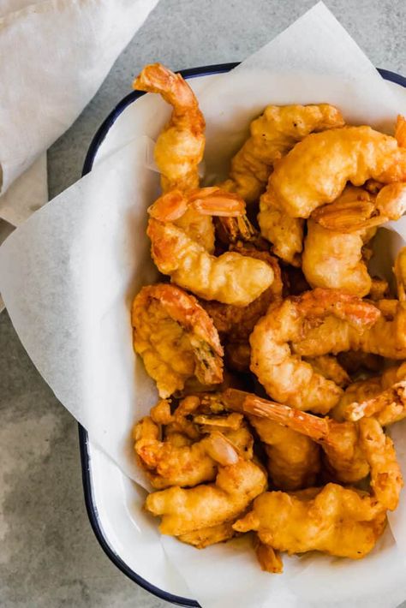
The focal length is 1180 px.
Input: What's the distance to the curled shrimp near (332,507) from the camera position in millimetres? Answer in JSON.
Output: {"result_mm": 567}
